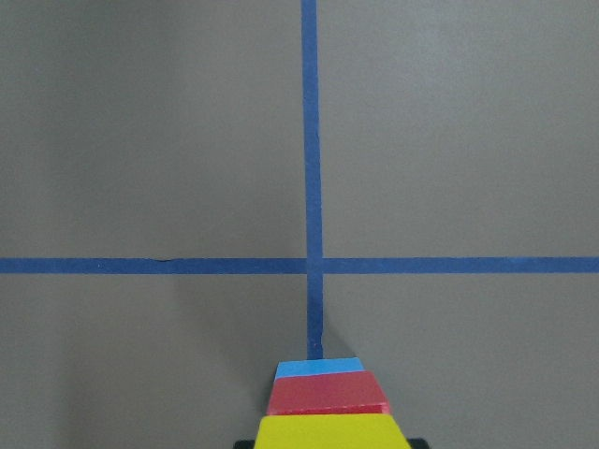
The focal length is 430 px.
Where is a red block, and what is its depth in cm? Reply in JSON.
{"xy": [338, 393], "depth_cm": 20.5}
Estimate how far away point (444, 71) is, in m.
0.275
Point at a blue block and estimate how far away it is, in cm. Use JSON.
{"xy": [325, 365], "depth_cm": 25.9}
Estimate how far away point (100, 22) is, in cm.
28.2
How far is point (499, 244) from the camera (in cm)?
27.1
